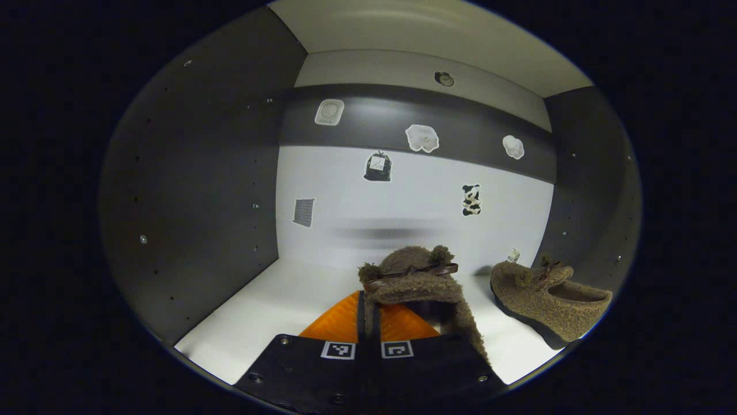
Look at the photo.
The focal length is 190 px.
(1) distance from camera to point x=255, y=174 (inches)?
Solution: Roughly 7.7 in from the viewpoint.
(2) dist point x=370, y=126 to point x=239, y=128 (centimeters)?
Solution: Around 16.5 cm, point to point.
